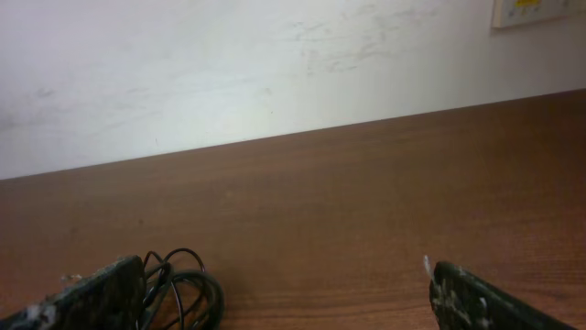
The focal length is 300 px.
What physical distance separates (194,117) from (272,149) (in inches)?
7.32

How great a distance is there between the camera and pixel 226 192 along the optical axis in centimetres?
47.5

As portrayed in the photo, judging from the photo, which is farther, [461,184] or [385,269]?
[461,184]

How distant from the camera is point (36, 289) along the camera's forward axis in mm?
359

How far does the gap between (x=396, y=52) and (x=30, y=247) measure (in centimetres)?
68.0

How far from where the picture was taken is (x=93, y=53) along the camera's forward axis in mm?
566

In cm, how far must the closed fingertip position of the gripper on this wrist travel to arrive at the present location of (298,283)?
22.1

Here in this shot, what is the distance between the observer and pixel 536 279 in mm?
259

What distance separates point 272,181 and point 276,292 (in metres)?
0.21

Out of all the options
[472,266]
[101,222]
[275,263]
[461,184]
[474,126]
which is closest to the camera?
[472,266]

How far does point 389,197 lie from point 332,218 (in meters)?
0.08

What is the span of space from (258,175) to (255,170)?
0.02 metres

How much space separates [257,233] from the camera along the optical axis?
1.236ft

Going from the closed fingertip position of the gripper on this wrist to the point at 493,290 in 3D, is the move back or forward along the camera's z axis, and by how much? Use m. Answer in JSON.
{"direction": "back", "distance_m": 0.023}

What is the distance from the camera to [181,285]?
323mm

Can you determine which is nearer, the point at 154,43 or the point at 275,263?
the point at 275,263

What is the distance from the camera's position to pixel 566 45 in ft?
1.77

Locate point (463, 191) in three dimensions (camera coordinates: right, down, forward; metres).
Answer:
(0.220, 0.034, 0.375)

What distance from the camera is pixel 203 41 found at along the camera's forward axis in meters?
0.55

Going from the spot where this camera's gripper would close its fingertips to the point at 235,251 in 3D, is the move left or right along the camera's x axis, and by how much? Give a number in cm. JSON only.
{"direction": "left", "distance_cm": 6.5}

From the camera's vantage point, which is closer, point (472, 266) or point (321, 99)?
point (472, 266)

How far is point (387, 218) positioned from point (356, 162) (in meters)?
0.14

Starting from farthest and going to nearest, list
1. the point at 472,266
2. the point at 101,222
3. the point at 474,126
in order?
the point at 474,126 → the point at 101,222 → the point at 472,266

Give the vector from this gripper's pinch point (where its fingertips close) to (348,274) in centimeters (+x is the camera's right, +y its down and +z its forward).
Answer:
(5.8, 7.6, 20.3)

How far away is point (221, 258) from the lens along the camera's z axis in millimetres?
349

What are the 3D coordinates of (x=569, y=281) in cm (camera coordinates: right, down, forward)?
(23.7, 10.0, 25.1)

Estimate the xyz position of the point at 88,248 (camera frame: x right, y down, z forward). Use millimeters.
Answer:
(-281, 117, 410)
